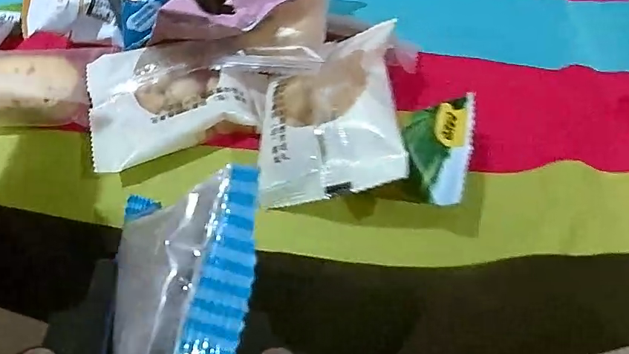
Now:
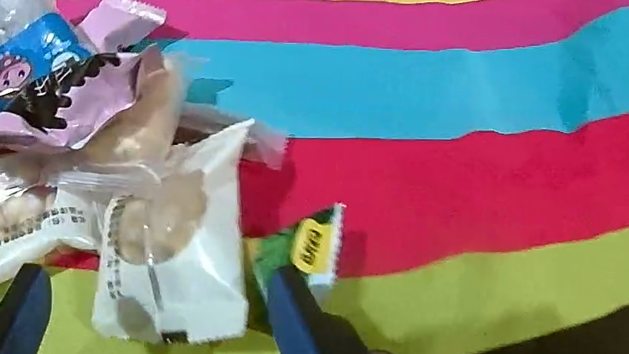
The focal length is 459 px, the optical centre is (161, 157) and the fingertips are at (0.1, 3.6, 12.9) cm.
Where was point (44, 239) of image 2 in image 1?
[209, 113]
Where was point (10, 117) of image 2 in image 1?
[184, 0]
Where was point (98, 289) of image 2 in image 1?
[261, 158]
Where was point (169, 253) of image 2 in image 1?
[335, 114]
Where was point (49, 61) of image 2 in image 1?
out of view
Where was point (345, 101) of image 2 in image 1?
[463, 27]
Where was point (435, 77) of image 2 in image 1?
[538, 18]
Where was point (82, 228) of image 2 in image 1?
[244, 106]
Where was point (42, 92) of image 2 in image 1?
out of view
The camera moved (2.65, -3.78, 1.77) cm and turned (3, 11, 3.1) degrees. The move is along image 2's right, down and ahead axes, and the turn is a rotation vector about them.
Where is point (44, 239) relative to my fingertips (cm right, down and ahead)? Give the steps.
In image 1: (209, 113)
Lens distortion: small
Corrected for the turn = (209, 113) rotated by (-3, -11, -3.1) degrees = (119, 137)
Disparity in y = 137 - 239 = -102 px
Pixels from centre = 137 - 157 = -20 px
Depth = (focal length × move down - pixels from centre × move ahead) / disparity = (459 × (-3.78) - (-20) × 1.77) / (-102) = (-1735.02 - (-35.4)) / (-102) = -1699.62 / (-102) = 16.7 cm
Right of the camera ≈ -4.4 cm
Down from the camera ≈ 3.1 cm
From the fingertips = (right, down, depth) - fingertips = (-4.4, 3.1, 16.7) - (0.1, 3.6, 12.9) = (-4.5, -0.5, 3.8) cm
Between the fingers? no
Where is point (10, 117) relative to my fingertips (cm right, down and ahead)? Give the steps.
In image 1: (184, 0)
Lens distortion: small
Corrected for the turn = (184, 0) rotated by (-3, -11, -3.1) degrees = (88, 26)
Disparity in y = 26 - 117 = -91 px
Pixels from centre = 26 - 157 = -131 px
Depth = (focal length × move down - pixels from centre × move ahead) / disparity = (459 × (-3.78) - (-131) × 1.77) / (-91) = (-1735.02 - (-231.87)) / (-91) = -1503.15 / (-91) = 16.5 cm
Right of the camera ≈ -5.7 cm
Down from the camera ≈ -1.5 cm
From the fingertips = (right, down, depth) - fingertips = (-5.7, -1.5, 16.5) - (0.1, 3.6, 12.9) = (-5.8, -5.1, 3.6) cm
Between the fingers? no
